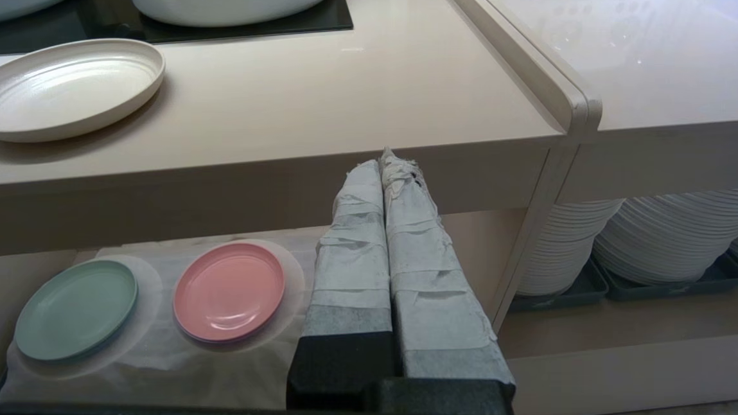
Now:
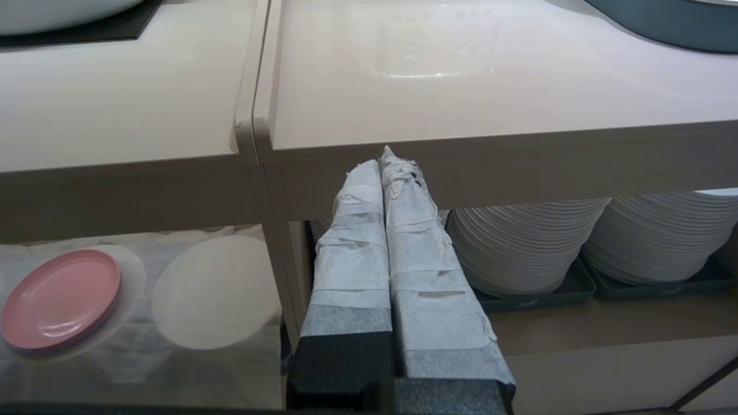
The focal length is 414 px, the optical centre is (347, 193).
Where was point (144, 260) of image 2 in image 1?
[294, 253]
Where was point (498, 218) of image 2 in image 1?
[668, 204]
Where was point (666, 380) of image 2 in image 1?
out of view
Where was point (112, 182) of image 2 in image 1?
[435, 163]
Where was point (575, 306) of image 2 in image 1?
[721, 291]
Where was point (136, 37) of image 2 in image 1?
[350, 27]
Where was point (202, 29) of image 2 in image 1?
[412, 20]
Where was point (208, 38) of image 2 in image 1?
[425, 28]
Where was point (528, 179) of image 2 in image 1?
out of view
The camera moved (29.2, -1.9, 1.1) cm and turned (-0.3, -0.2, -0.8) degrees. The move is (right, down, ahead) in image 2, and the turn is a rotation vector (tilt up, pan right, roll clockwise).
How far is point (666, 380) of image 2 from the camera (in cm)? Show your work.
In image 1: out of view, so can't triangulate
Depth: about 86.7 cm
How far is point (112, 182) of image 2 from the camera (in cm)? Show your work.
In image 1: (435, 163)
Lens distortion: small
With the camera's turn undone = (435, 163) rotated by (0.3, 0.2, 0.8) degrees = (437, 162)
Parallax in x = 437 - 112 = 325 px
Pixels from centre = 437 - 347 = 90 px
Depth = (focal length * move right - pixels from centre * move ahead) / parallax = (414 * 29.2 - 90 * 1.1) / 325 = (12088.8 - 99) / 325 = 11989.8 / 325 = 36.9 cm
